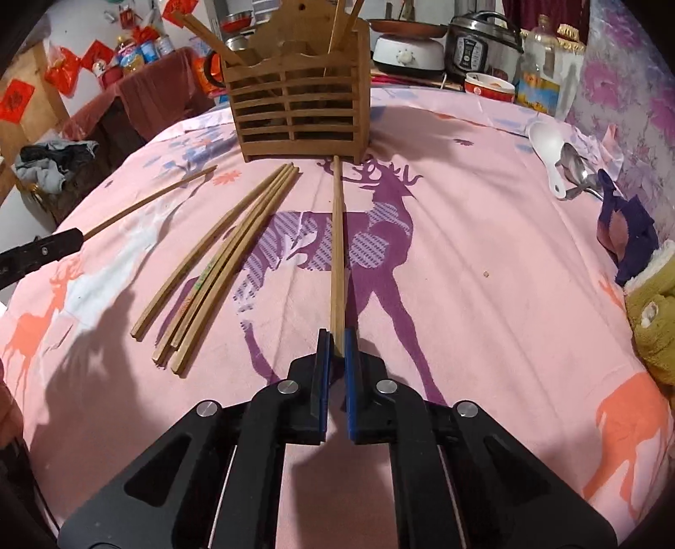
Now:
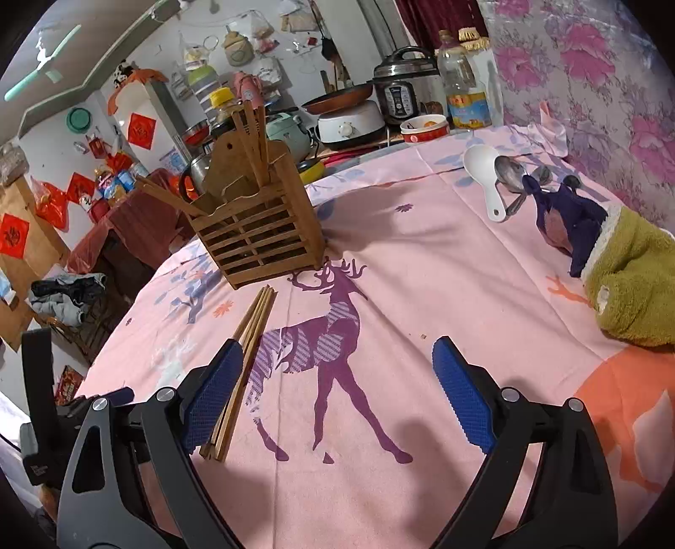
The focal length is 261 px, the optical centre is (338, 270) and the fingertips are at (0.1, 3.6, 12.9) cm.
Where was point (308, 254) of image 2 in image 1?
[353, 143]
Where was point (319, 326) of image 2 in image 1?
[356, 221]
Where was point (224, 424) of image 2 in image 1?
[197, 322]
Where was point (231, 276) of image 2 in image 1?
[248, 144]
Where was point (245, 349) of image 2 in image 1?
[248, 226]
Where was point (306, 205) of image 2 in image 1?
[367, 92]
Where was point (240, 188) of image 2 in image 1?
[298, 49]
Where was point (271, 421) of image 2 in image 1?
[269, 332]
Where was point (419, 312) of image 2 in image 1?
[484, 246]
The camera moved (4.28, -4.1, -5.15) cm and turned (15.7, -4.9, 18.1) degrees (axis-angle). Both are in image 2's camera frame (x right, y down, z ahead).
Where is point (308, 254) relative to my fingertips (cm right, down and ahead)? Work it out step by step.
Match in image 1: (353, 143)
Lens distortion: small
With the camera's turn undone = (353, 143) rotated by (-15.7, 4.9, -18.1) degrees = (347, 220)
Shift in x = 347 - 308 = 39 px
Pixels from centre = 347 - 338 = 9 px
Depth = (focal length * move right - pixels from centre * move ahead) / shift = (261 * 4.28 - 9 * (-5.15)) / 39 = (1117.08 - (-46.35)) / 39 = 1163.43 / 39 = 29.8 cm
Right of the camera = (x - centre x) * depth / focal length = (308 - 338) * 29.8 / 261 = -3.4 cm
Down from the camera = (y - centre y) * depth / focal length = (254 - 270) * 29.8 / 261 = -1.8 cm
From the fingertips = (right, down, depth) - fingertips = (-3.4, -1.8, 29.8) - (0.1, 3.6, 12.9) = (-3.5, -5.4, 16.9) cm
If I closed now, would that point be between the fingertips? no
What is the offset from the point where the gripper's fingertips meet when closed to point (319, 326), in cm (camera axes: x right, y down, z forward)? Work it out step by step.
Match in image 1: (356, 221)
Lens distortion: small
With the camera's turn undone = (356, 221) rotated by (-15.7, 4.9, -18.1) degrees = (373, 285)
Shift in x = 373 - 319 = 54 px
Pixels from centre = 373 - 338 = 35 px
Depth = (focal length * move right - pixels from centre * move ahead) / shift = (261 * 4.28 - 35 * (-5.15)) / 54 = (1117.08 - (-180.25)) / 54 = 1297.33 / 54 = 24.0 cm
Right of the camera = (x - centre x) * depth / focal length = (319 - 338) * 24.0 / 261 = -1.7 cm
Down from the camera = (y - centre y) * depth / focal length = (326 - 270) * 24.0 / 261 = 5.1 cm
From the fingertips = (right, down, depth) - fingertips = (-1.7, 5.1, 24.0) - (0.1, 3.6, 12.9) = (-1.8, 1.5, 11.1) cm
If I closed now, would that point be between the fingertips? no
